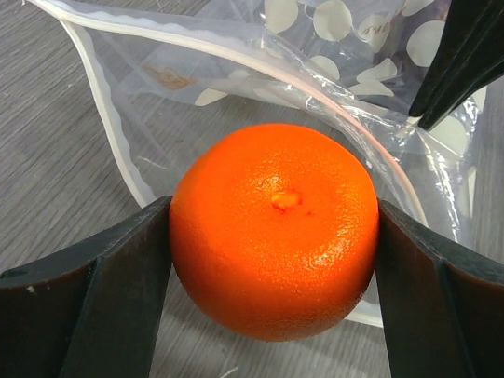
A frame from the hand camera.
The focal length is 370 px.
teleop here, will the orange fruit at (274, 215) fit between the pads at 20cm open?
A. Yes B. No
A.
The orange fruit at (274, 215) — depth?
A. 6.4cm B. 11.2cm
B.
